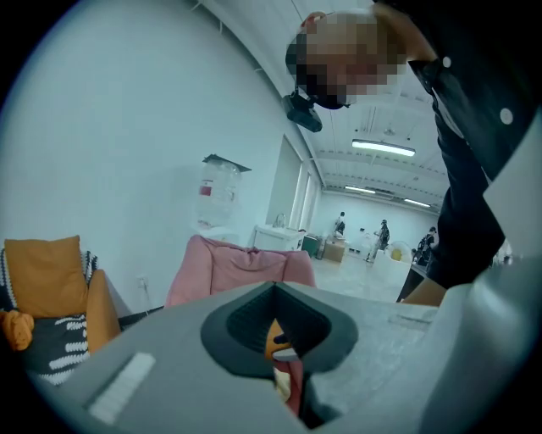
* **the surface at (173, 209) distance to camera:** 0.79 m
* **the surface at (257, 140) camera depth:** 1.39 m
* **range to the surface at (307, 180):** 3.66 m
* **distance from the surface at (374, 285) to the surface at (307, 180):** 3.26 m
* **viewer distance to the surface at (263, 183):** 1.67 m
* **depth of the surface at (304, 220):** 4.08 m
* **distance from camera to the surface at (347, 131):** 1.96 m
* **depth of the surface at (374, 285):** 2.21 m
